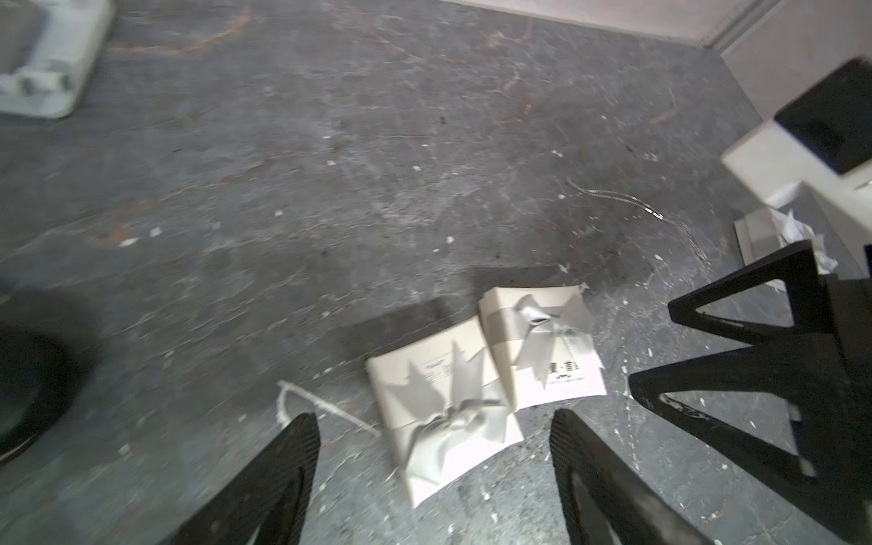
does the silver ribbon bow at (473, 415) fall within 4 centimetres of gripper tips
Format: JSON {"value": false}
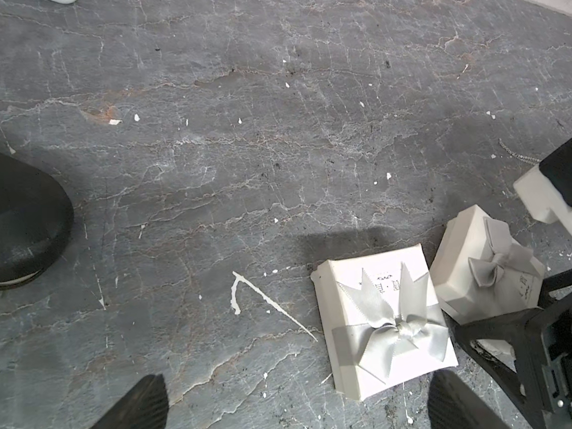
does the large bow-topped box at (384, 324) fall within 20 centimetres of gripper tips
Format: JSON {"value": true}
